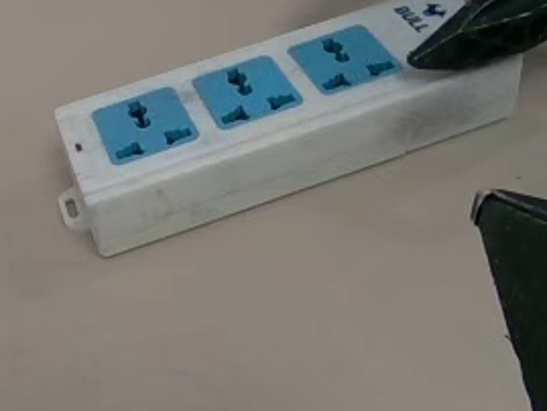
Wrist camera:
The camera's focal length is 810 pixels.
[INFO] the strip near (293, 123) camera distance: 279 millimetres
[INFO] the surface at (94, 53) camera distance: 355 millimetres
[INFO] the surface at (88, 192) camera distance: 258 millimetres
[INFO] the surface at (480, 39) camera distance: 285 millimetres
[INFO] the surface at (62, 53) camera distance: 356 millimetres
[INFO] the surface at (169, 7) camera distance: 377 millimetres
